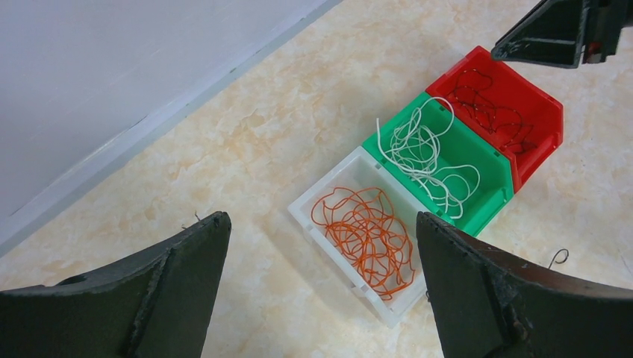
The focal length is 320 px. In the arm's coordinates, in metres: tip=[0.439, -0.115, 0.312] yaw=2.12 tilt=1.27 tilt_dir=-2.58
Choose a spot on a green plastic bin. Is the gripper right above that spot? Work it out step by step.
Green plastic bin: at (466, 149)
Spot straight below the gripper: (333, 282)
Error right in the picture ≈ 0.181 m
Error up in the picture ≈ 0.164 m
Picture right, in the arm's axes = (cos(yaw), sin(yaw)) = (cos(2.12), sin(2.12)) = (-0.522, 0.853)
Picture up, in the arm's axes = (-sin(yaw), cos(yaw)) = (-0.853, -0.522)
Move = error right × picture right + error up × picture up = 0.181 × (-0.522, 0.853) + 0.164 × (-0.853, -0.522) = (-0.234, 0.069) m
New position = tip + move = (0.439, -0.115) + (-0.234, 0.069) = (0.205, -0.046) m
Distance to move = √((-0.234)² + 0.069²) = 0.244 m
Lined up (within 0.02 m)? 0.244 ≥ 0.02, so no
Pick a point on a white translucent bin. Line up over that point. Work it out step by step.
White translucent bin: at (359, 173)
Spot straight below the gripper: (333, 282)
Error right in the picture ≈ 0.036 m
Error up in the picture ≈ 0.132 m
Picture right, in the arm's axes = (cos(yaw), sin(yaw)) = (cos(2.12), sin(2.12)) = (-0.522, 0.853)
Picture up, in the arm's axes = (-sin(yaw), cos(yaw)) = (-0.853, -0.522)
Move = error right × picture right + error up × picture up = 0.036 × (-0.522, 0.853) + 0.132 × (-0.853, -0.522) = (-0.131, -0.038) m
New position = tip + move = (0.439, -0.115) + (-0.131, -0.038) = (0.308, -0.153) m
Distance to move = √((-0.131)² + (-0.038)²) = 0.136 m
Lined up to begin with (within 0.02 m)? 0.136 ≥ 0.02, so no
